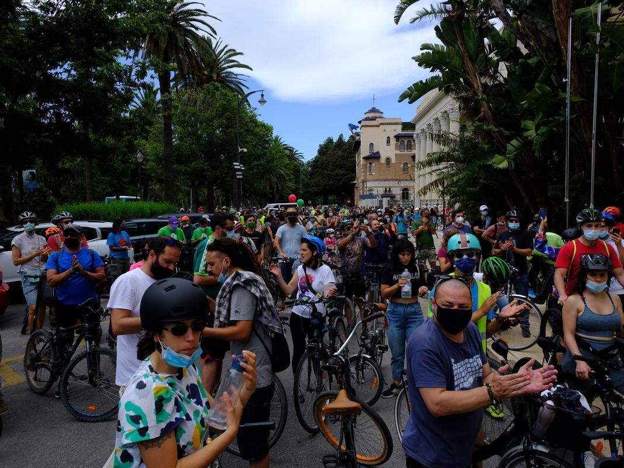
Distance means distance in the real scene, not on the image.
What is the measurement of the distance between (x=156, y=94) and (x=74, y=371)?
21.3m

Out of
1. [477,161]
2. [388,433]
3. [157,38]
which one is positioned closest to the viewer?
[388,433]

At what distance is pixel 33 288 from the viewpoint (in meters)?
8.36

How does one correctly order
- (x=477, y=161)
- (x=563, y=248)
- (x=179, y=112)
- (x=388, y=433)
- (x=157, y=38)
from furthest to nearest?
1. (x=179, y=112)
2. (x=157, y=38)
3. (x=477, y=161)
4. (x=563, y=248)
5. (x=388, y=433)

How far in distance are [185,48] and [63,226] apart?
64.3ft

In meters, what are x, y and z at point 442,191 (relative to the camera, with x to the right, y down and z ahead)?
(6.01, -1.95, 21.73)

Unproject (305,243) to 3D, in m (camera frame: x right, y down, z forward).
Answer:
(-0.08, 0.12, 5.77)

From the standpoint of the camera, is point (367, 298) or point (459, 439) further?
point (367, 298)

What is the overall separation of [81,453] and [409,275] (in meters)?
3.75

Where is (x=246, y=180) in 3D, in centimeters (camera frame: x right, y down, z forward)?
(-536, -439, 3859)

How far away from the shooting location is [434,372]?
96.5 inches

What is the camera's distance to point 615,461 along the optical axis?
2935mm

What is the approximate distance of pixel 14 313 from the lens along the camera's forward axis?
10454mm

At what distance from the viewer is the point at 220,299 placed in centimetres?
343

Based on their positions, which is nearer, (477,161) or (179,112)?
(477,161)

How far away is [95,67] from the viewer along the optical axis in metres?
15.3

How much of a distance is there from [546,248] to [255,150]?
29051 millimetres

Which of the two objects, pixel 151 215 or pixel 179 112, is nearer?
pixel 151 215

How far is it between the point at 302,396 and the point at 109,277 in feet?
27.8

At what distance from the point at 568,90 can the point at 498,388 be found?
38.2 feet

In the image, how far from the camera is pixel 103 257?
1128 centimetres

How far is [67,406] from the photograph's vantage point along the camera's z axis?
5.09 metres

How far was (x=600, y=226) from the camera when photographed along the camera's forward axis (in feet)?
18.0
